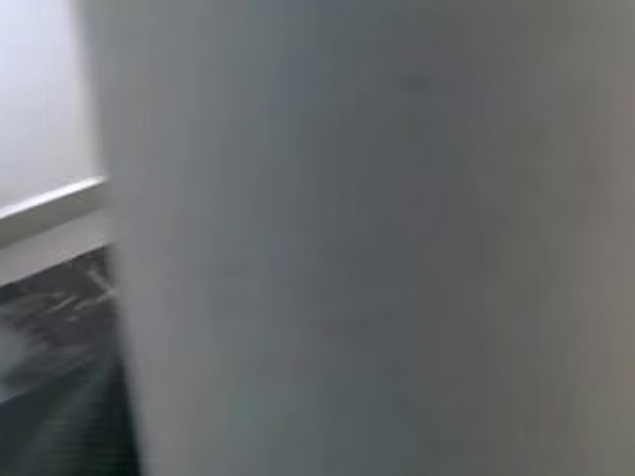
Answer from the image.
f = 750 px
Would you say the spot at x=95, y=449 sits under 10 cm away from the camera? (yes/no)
yes
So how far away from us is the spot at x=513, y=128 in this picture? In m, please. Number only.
0.047
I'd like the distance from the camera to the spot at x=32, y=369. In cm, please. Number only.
33.2
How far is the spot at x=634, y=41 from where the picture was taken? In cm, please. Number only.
4.6
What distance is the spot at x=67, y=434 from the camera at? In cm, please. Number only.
6.6
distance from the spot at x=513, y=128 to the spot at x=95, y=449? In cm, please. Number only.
4.3
